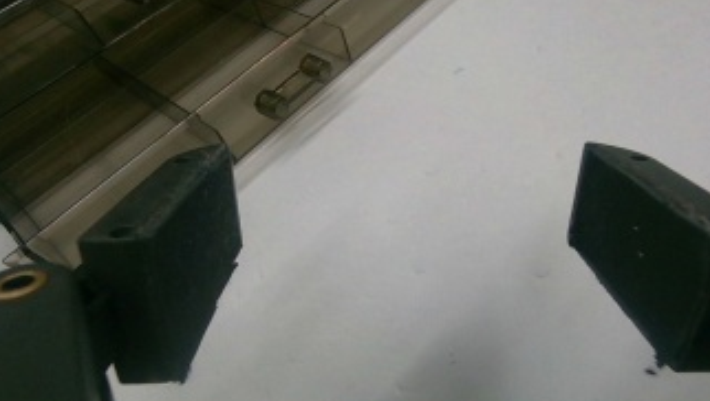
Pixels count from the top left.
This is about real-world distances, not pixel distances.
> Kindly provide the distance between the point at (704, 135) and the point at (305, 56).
approximately 152 mm
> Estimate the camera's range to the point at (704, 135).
approximately 154 mm
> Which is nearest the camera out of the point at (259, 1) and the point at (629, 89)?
the point at (629, 89)
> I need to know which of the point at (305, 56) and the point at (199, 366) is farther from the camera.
the point at (305, 56)
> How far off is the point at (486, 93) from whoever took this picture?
approximately 192 mm
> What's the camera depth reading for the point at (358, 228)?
approximately 168 mm
